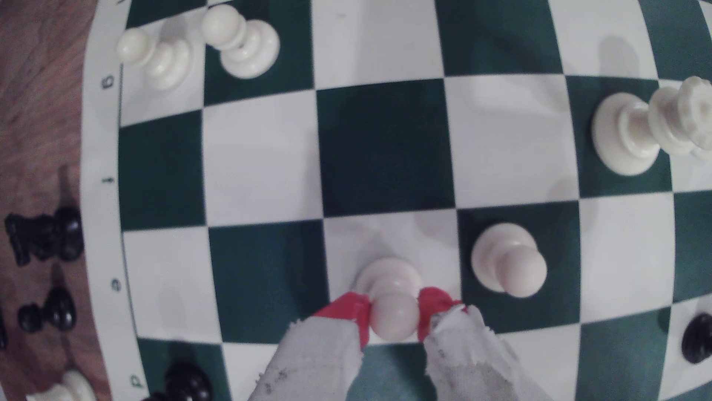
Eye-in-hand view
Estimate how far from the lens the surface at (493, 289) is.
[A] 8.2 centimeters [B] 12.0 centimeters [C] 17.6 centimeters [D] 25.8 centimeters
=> [B] 12.0 centimeters
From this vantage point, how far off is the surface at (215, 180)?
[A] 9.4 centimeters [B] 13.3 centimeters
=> [B] 13.3 centimeters
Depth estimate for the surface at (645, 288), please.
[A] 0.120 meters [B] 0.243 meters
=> [A] 0.120 meters
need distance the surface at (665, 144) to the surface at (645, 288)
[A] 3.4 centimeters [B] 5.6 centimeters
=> [B] 5.6 centimeters
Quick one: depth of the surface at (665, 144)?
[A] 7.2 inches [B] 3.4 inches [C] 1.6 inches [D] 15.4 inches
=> [B] 3.4 inches
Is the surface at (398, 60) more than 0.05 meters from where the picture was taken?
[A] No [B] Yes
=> [B] Yes
